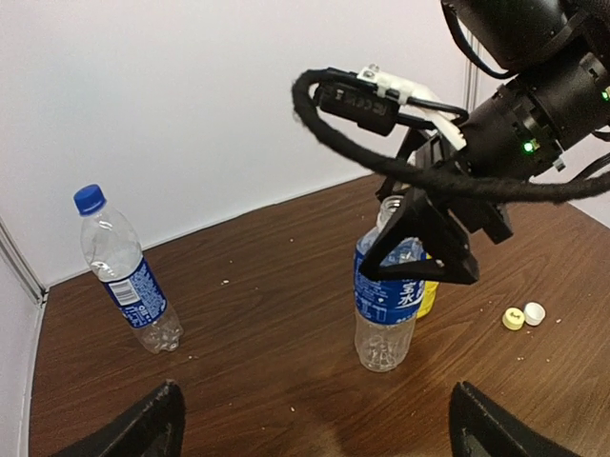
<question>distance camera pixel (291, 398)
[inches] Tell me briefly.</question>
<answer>From the lens, pixel (291, 398) is about 12.8 inches away.</answer>
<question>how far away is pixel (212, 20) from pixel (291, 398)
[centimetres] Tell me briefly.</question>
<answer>A string stretched from pixel (291, 398) to pixel (212, 20) would measure 58.9 centimetres.</answer>
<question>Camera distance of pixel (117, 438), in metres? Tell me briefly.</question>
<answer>Relative to the camera, pixel (117, 438) sits at a depth of 0.057 metres.</answer>
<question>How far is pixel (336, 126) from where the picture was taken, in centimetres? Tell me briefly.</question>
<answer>The z-distance from the camera to pixel (336, 126) is 66.7 centimetres.</answer>
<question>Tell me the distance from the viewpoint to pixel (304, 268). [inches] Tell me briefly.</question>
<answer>The z-distance from the camera to pixel (304, 268) is 19.7 inches.</answer>
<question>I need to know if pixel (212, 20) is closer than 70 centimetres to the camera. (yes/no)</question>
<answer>Yes</answer>
